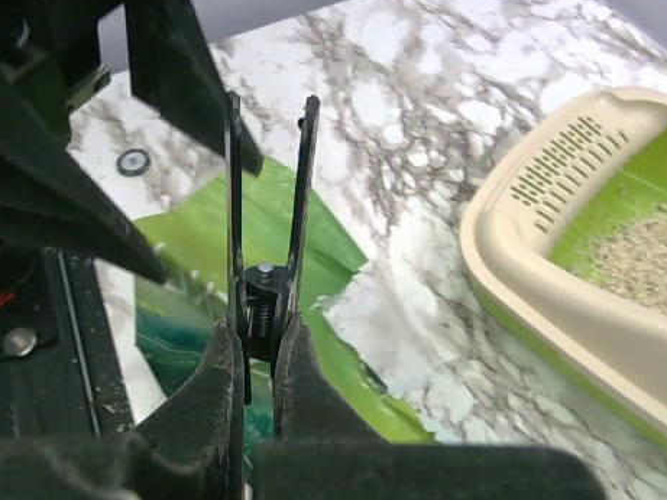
[request] Depth reading at the point at (x=450, y=353)? Tell me briefly.
[reply] Around 50.7 cm.
[request] Do you think the point at (x=591, y=28) or the point at (x=119, y=203) is closer to the camera? Answer in a sentence.
[reply] That would be the point at (x=119, y=203).
[request] Which is closest to the camera between the point at (x=167, y=148) and the point at (x=524, y=366)? Tell me briefly.
[reply] The point at (x=524, y=366), it seems.
[request] Taking depth into account, what's the distance between the point at (x=394, y=302) and the point at (x=119, y=203)? Answer in a sentence.
[reply] It comes to 31.3 cm.
